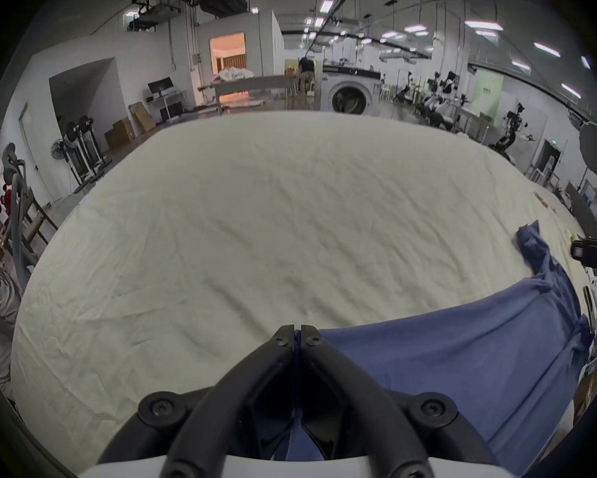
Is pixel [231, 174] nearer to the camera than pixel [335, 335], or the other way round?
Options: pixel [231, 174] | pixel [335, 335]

pixel [335, 335]

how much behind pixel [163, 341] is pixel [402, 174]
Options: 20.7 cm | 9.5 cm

20.7 cm

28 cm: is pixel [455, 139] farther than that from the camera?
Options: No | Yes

Yes

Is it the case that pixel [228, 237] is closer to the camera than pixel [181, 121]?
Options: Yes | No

Yes

